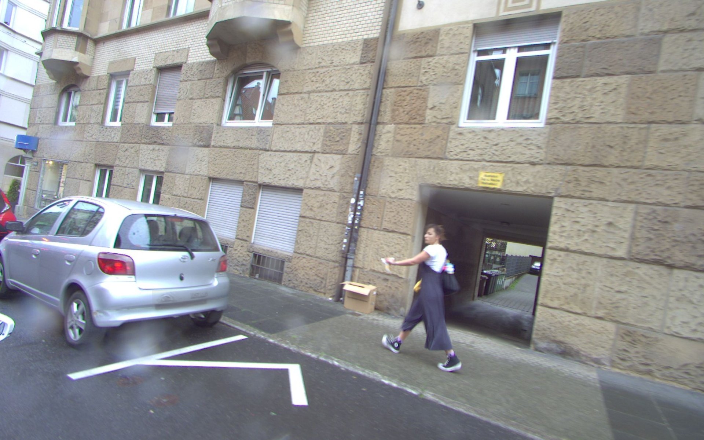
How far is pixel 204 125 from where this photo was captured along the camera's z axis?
994 centimetres

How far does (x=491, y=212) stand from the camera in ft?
29.6

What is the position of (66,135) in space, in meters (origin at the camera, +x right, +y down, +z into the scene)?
(-11.32, -3.58, 14.26)

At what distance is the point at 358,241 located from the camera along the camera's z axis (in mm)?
7137

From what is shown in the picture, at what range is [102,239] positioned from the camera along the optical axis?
3.62 m

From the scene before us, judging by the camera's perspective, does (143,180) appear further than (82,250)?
Yes

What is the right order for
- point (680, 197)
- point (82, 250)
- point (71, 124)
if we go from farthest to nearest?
point (71, 124)
point (680, 197)
point (82, 250)

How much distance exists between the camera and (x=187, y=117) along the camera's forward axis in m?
10.4

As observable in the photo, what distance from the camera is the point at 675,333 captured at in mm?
4688

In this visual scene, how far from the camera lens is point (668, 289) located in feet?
15.6

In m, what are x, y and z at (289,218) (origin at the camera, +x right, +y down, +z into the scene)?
(-1.46, -0.25, 8.24)

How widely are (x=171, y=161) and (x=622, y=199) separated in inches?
424

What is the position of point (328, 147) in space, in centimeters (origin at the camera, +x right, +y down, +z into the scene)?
(-53, -168, 772)

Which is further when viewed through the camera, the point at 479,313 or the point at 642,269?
the point at 479,313

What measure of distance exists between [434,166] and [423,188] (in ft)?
1.59

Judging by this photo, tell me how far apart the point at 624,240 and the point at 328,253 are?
4.95 meters

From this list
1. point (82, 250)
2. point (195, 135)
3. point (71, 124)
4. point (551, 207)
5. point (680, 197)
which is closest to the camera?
point (82, 250)

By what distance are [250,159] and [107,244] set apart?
5.59 metres

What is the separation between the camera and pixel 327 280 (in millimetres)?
7459

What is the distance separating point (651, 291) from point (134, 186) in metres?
12.9

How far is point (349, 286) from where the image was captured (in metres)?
6.68

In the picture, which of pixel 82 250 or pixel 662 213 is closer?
pixel 82 250

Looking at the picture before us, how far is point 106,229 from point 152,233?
132cm
